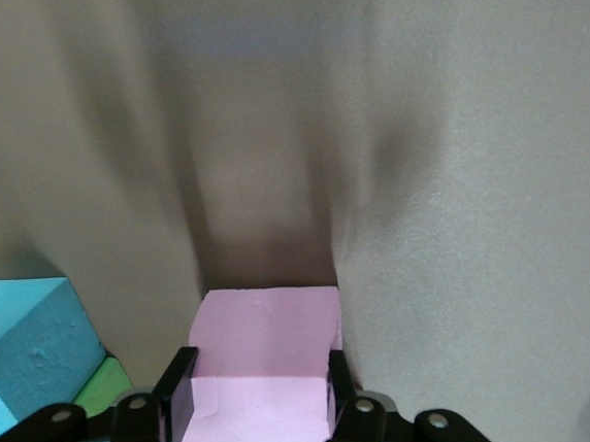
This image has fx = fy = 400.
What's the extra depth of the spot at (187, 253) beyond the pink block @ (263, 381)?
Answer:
5.6 cm
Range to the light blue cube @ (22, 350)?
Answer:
18.9 cm
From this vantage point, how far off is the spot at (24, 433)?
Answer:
9.6 cm
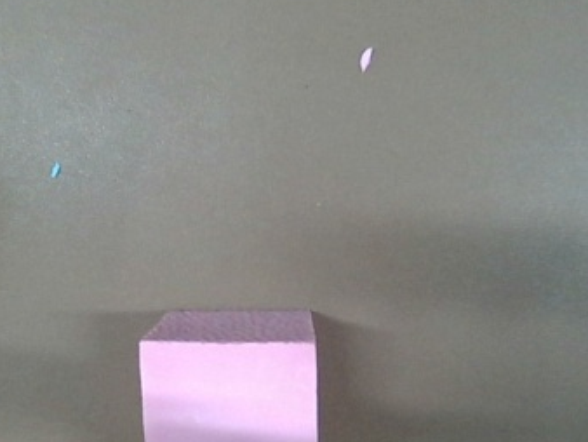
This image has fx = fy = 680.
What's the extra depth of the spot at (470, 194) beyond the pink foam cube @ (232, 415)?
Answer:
5.8 cm
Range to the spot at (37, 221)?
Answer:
27.8 cm
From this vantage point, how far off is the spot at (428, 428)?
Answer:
28.5 cm
